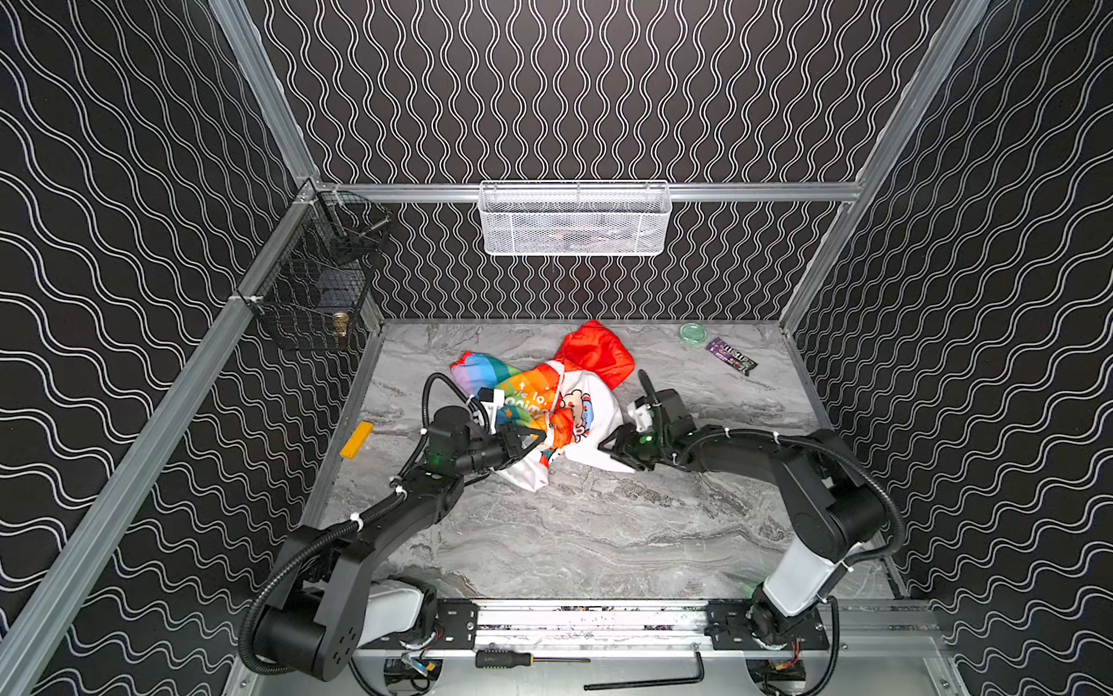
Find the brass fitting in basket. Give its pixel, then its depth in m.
(340, 319), 0.819 m
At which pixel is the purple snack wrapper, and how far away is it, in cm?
(718, 347), 114.8 cm
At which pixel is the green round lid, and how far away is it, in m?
(692, 333), 1.187 m
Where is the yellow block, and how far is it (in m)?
(359, 437), 0.987 m
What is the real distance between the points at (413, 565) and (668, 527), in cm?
50.3
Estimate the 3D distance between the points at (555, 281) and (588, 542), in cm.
66.1
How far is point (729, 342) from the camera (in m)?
1.18
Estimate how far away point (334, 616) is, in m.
0.42
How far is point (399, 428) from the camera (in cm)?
100.8
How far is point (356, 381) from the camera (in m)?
1.16
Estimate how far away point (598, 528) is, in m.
0.87
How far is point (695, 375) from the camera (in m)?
1.11
